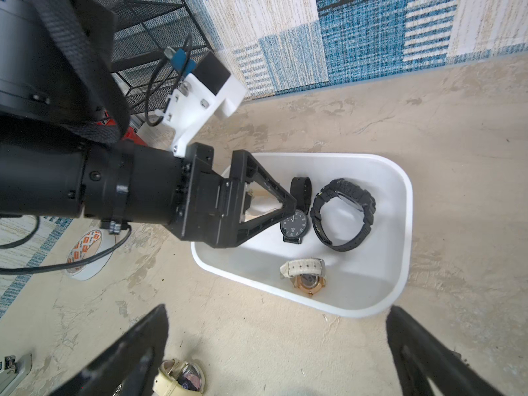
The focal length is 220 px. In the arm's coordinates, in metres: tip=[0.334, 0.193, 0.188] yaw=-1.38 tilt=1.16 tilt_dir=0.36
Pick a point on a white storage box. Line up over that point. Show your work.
White storage box: pixel (366, 273)
Where the gripper would land: (340, 359)
Offset right in the image ≈ 0.041 m
Offset up in the image ≈ 0.076 m
Image right, in the arm's axes = (cos(yaw), sin(yaw)) = (cos(-1.38), sin(-1.38)) = (0.190, -0.982)
Image up, in the arm's axes = (-sin(yaw), cos(yaw)) = (0.982, 0.190)
Move = offset right × image right + offset up × image up = 0.041 × (0.190, -0.982) + 0.076 × (0.982, 0.190) = (0.082, -0.026) m
Target = tip + move = (0.334, 0.193) + (0.082, -0.026) = (0.416, 0.167) m
Length of the move = √(0.082² + (-0.026)²) = 0.086 m
Lined up before moving (within 0.02 m)? 0.086 ≥ 0.02, so no
